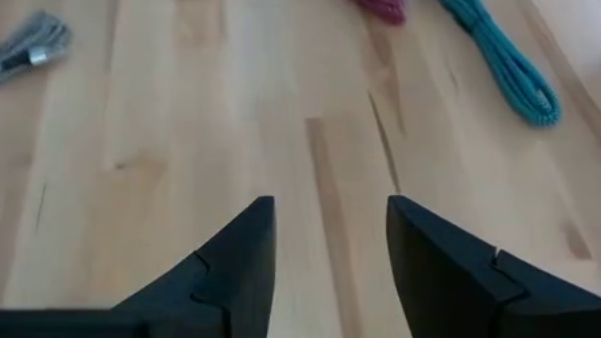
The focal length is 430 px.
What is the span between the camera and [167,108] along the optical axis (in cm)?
28.9

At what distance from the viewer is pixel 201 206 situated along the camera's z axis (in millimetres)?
255

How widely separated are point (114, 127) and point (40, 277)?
10.0 cm

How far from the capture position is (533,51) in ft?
0.940

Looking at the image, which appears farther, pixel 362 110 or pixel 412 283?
pixel 362 110

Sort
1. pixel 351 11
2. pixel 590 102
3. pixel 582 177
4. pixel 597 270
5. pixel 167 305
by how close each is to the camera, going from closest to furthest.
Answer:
1. pixel 167 305
2. pixel 597 270
3. pixel 582 177
4. pixel 590 102
5. pixel 351 11

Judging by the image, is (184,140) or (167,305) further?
(184,140)

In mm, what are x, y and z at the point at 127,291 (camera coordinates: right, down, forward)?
(-93, 66, 235)

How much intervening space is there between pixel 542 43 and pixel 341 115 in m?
0.147

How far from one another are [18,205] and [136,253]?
0.287 ft

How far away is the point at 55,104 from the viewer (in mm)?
299

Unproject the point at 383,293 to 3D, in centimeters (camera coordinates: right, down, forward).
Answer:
(4.2, 6.3, 22.4)

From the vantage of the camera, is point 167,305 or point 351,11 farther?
point 351,11

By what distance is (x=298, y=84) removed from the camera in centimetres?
29.0

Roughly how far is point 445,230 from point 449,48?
0.235m

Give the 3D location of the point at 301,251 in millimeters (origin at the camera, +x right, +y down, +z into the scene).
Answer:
(0, 44, 237)

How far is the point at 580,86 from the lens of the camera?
10.65 inches

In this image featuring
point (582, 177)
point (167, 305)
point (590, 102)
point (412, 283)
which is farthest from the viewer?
point (590, 102)

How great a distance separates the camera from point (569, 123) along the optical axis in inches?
10.21

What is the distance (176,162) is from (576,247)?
227mm

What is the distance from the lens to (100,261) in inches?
9.62

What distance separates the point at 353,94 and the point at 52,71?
0.220m

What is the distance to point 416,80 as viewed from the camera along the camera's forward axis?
0.283 m
